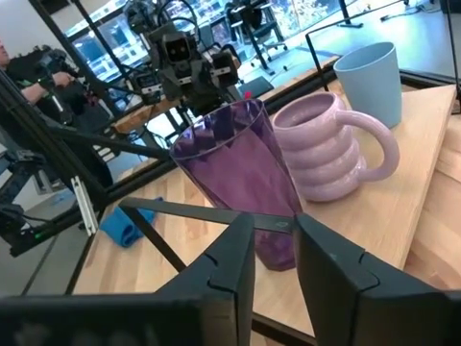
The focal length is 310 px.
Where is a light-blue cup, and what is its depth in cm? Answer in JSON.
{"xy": [366, 68], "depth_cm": 37.4}
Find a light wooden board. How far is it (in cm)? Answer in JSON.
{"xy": [373, 216], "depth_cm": 31.7}
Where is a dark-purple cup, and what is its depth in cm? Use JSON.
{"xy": [226, 153], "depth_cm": 22.0}
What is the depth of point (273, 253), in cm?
29.9
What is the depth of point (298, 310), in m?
0.271
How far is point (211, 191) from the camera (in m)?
0.235
